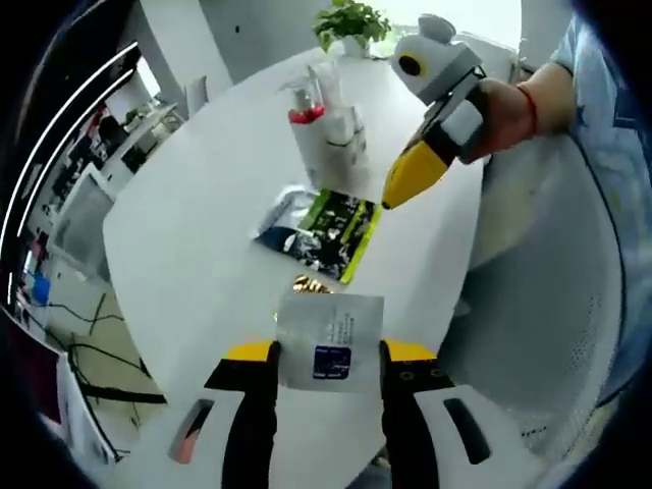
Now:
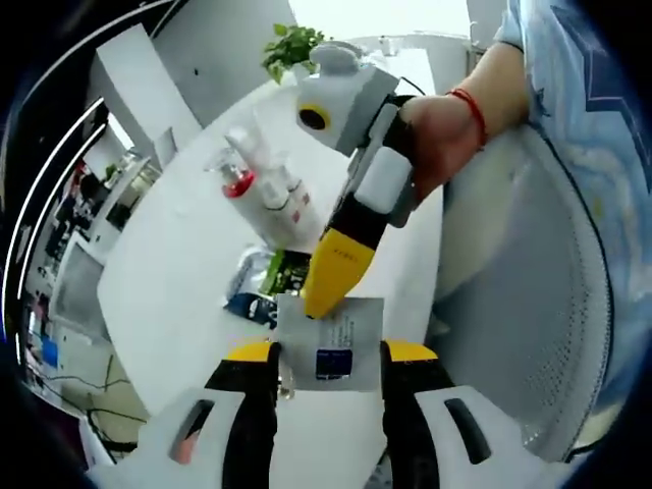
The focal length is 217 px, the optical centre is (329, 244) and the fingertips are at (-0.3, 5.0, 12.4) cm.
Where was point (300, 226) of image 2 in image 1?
[354, 169]
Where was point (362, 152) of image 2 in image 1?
[443, 102]
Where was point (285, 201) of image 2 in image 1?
[349, 140]
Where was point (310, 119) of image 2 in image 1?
[407, 65]
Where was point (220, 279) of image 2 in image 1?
[253, 213]
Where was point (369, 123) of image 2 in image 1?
[454, 83]
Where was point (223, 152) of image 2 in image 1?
[303, 78]
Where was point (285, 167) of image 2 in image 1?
[355, 109]
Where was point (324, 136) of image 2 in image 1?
[414, 81]
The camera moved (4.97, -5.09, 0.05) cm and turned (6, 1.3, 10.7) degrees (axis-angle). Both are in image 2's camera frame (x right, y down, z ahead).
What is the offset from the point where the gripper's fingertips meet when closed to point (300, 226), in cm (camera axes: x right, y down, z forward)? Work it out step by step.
Match in image 1: (354, 169)
Lens distortion: small
Corrected for the turn = (354, 169) rotated by (-6, -1.3, -10.7) degrees = (337, 191)
Parallax in x = 337 - 300 = 37 px
Pixels from centre = 337 - 329 = 8 px
Depth = (focal length × move right - pixels from centre × move ahead) / parallax = (217 × 4.97 - 8 × 0.05) / 37 = (1078.49 - 0.4) / 37 = 1078.09 / 37 = 29.1 cm
Right of the camera ≈ -4.1 cm
Down from the camera ≈ -2.4 cm
Offset = (right, down, depth) - fingertips = (-4.1, -2.4, 29.1) - (-0.3, 5.0, 12.4) = (-3.8, -7.4, 16.7) cm
Would the fingertips close on that exact spot? no
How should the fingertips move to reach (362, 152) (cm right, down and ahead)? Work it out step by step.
Match in image 1: (443, 102)
Lens distortion: too large to triangulate
Depth by eye ≈ 16.0 cm
Right of the camera ≈ 2.6 cm
Down from the camera ≈ -7.3 cm
Offset = (right, down, depth) - fingertips = (2.6, -7.3, 16.0) - (-0.3, 5.0, 12.4) = (2.9, -12.3, 3.6) cm
Would the fingertips close on that exact spot? no
